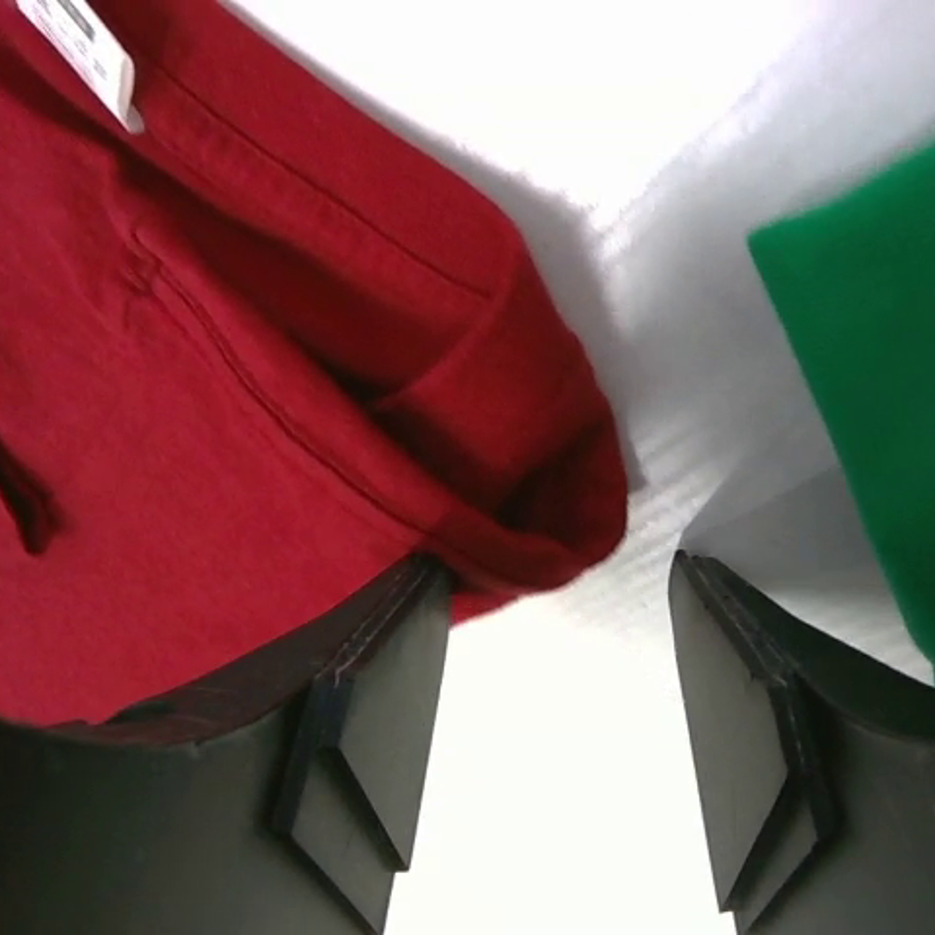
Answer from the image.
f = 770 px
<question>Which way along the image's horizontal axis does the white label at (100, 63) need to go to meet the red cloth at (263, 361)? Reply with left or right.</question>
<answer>Right</answer>
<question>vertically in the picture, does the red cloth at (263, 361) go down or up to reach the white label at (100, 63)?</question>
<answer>Up</answer>
